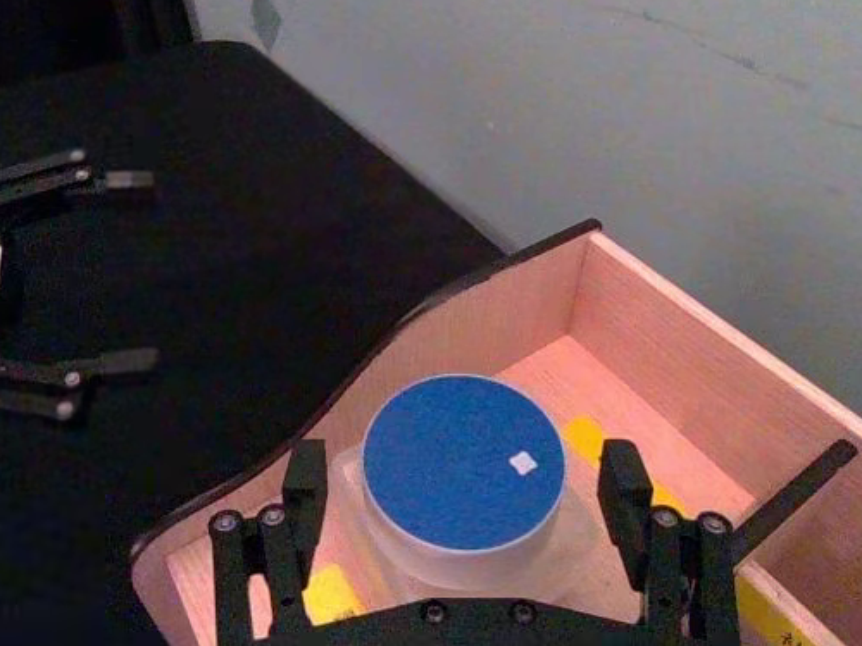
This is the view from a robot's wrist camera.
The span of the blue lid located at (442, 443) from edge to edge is 51 mm.
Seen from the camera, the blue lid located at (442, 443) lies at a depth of 177 mm.
